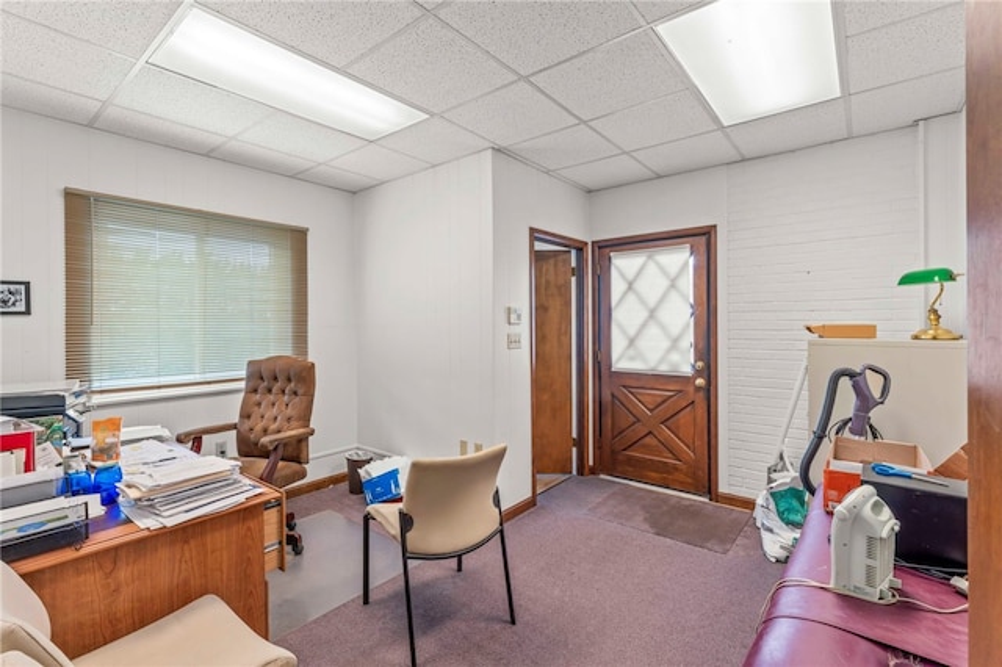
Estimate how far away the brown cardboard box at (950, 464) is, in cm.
152.1
